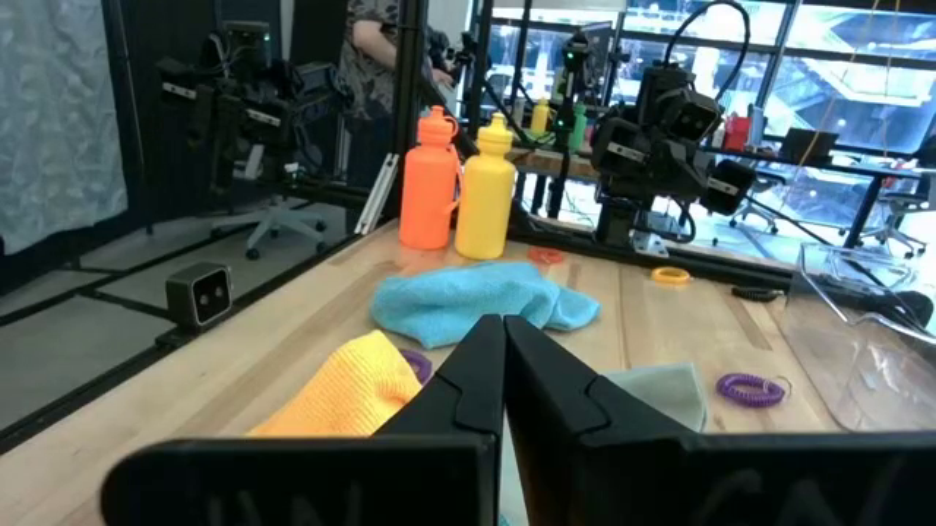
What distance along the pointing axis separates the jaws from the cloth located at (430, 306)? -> Around 313 mm forward.
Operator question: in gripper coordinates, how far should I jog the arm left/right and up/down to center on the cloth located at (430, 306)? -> Shift 45 mm left and 145 mm down.
